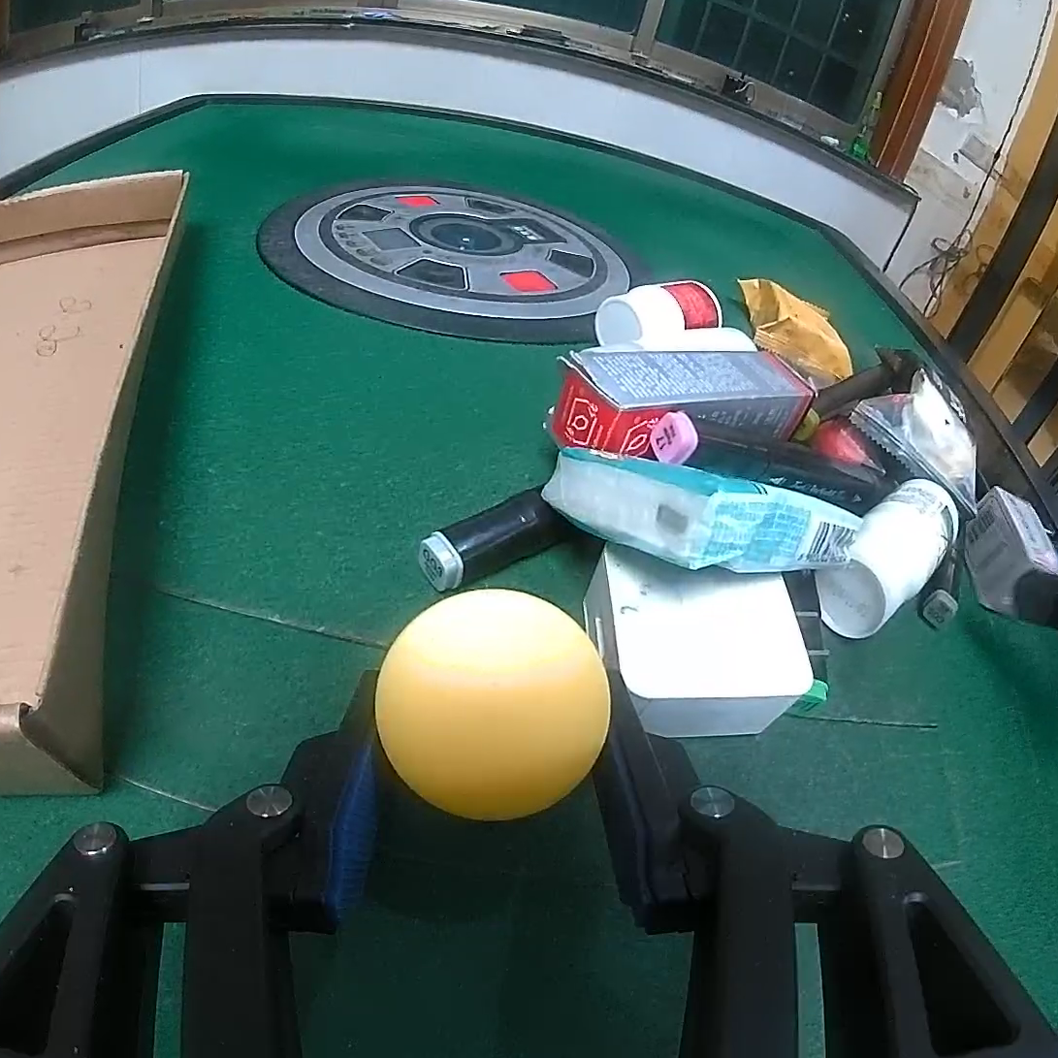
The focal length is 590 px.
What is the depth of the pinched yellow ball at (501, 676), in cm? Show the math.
Physical size ~ 4.0 cm
Opposite edges: (454, 817), (529, 593)
Size in pixels = sqrt((529 - 454)**2 + (817 - 593)**2) = 236 px
Depth = focal length * physical size / size in pixels = 590 * 4.0 / 236 = 10.0 cm
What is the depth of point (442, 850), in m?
0.107
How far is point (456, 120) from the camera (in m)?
0.549
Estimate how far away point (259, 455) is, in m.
0.167
